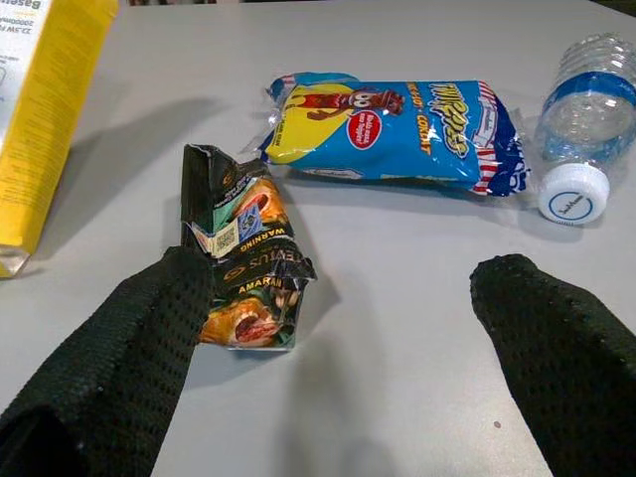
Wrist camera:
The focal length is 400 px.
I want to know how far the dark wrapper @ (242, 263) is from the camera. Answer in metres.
0.166 metres

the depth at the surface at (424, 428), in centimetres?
13.6 centimetres

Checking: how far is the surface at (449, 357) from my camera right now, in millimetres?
155 millimetres

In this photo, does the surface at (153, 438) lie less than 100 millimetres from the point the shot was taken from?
Yep

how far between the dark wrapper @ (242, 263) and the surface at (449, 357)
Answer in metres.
0.091 metres

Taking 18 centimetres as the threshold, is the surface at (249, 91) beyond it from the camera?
Yep

